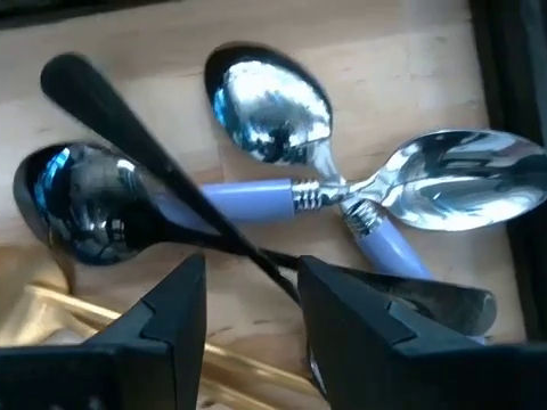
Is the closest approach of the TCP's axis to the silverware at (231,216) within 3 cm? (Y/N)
Y
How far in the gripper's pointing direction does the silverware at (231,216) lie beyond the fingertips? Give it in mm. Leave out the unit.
16
